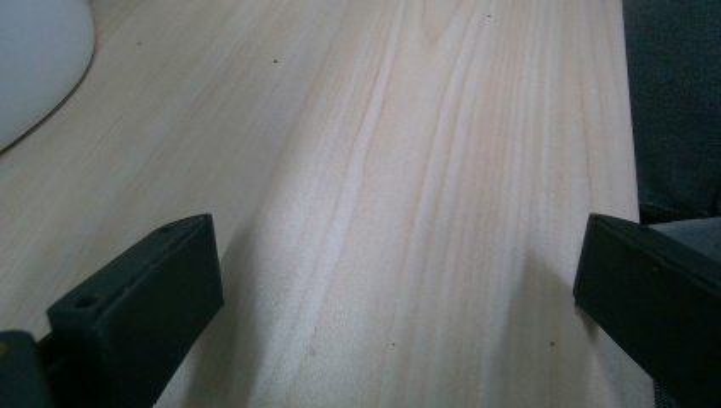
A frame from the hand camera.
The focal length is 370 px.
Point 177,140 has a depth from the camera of 12 centimetres.
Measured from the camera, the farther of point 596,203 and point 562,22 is point 562,22.
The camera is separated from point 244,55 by 14 centimetres.
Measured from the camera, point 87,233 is 10 centimetres away.
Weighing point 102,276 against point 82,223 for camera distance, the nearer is point 102,276.
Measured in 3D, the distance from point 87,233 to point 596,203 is 15 centimetres.
